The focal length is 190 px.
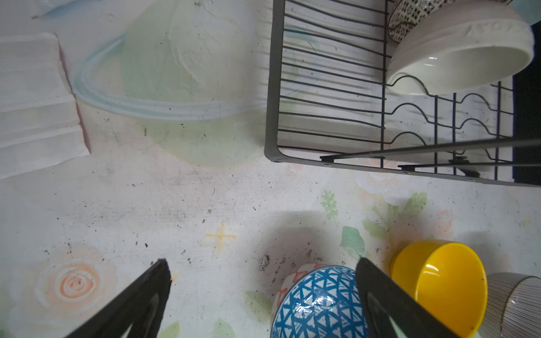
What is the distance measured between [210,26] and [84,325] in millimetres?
251

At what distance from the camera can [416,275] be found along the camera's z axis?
20.9 cm

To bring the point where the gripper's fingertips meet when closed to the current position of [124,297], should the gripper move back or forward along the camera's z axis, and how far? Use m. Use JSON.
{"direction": "back", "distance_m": 0.027}

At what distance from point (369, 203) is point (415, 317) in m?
0.22

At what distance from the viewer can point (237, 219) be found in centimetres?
21.9

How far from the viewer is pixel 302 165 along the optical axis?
0.785 feet

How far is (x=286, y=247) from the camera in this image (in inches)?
9.11

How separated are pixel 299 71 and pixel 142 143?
0.20 metres

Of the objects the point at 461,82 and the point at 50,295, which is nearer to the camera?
the point at 50,295

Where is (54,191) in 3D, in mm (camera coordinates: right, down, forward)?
(-198, 26, 179)

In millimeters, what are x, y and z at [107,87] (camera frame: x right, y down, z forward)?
(-158, -71, 192)

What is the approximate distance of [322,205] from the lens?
0.24 metres

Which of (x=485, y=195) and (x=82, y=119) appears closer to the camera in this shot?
(x=82, y=119)

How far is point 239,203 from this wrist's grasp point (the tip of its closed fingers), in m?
0.13

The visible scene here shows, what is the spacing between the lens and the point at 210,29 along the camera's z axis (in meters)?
0.22

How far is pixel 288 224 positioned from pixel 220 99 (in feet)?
0.53

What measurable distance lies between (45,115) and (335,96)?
1.023 feet

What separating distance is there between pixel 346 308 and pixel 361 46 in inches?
12.11

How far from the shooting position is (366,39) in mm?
262

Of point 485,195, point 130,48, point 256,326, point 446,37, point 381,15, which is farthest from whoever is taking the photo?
point 485,195

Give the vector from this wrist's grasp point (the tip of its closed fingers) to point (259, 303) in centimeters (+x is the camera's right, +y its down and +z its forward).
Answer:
(-0.4, 10.3, 12.8)

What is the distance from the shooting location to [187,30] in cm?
21.2

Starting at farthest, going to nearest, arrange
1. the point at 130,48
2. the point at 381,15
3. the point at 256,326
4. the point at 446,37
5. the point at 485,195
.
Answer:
1. the point at 485,195
2. the point at 381,15
3. the point at 256,326
4. the point at 130,48
5. the point at 446,37

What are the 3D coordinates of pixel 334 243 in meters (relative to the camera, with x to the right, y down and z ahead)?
(0.092, 0.099, 0.247)

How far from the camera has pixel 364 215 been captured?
0.26m

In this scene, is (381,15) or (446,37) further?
(381,15)

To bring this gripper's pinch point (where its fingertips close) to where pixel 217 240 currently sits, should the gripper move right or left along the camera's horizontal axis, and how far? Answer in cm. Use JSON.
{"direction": "left", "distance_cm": 5.1}
